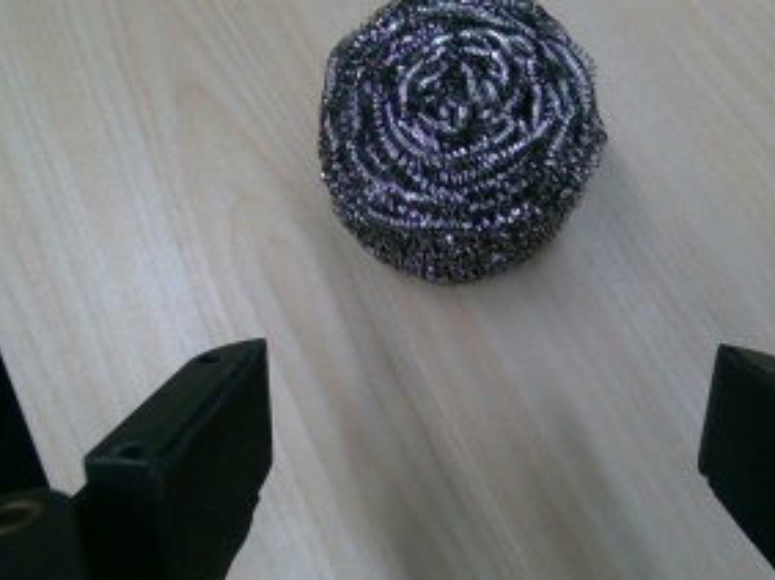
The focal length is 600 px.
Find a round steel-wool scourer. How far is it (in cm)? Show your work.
Position in the image: (463, 136)
Edge pixels: (320, 141), (603, 141)
Size in the image = 603 - 320 = 283 px
True size ≈ 5.5 cm
Depth = focal length * true size / size in the image = 600 * 5.5 / 283 = 11.7 cm
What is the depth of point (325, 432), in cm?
14.1
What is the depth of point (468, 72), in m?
0.113
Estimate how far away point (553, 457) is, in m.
0.138
